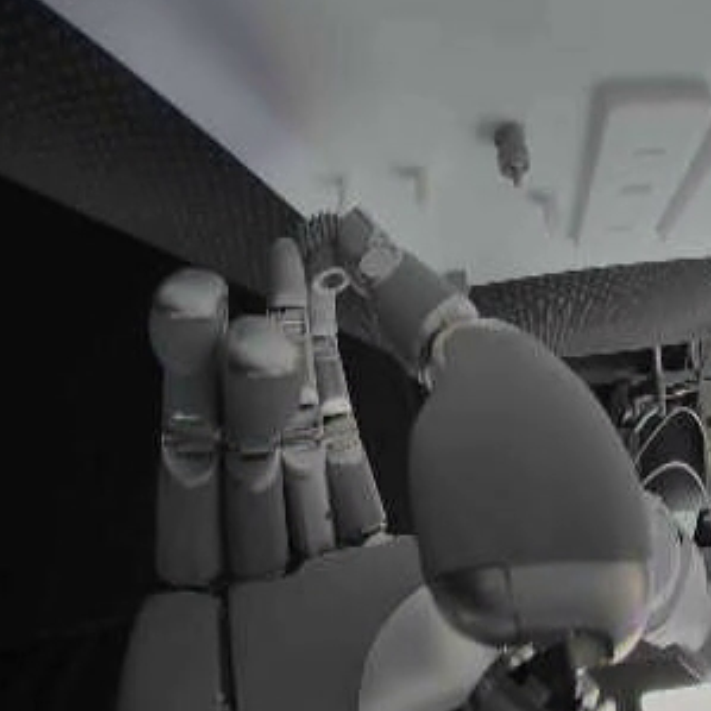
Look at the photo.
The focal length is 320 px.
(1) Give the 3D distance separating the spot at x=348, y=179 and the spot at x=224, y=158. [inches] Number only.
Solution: 2.5
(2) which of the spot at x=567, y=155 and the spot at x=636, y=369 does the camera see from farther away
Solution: spot at x=636, y=369
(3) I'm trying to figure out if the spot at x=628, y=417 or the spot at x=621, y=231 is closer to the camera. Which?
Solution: spot at x=621, y=231
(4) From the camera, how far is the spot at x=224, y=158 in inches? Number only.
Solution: 5.7
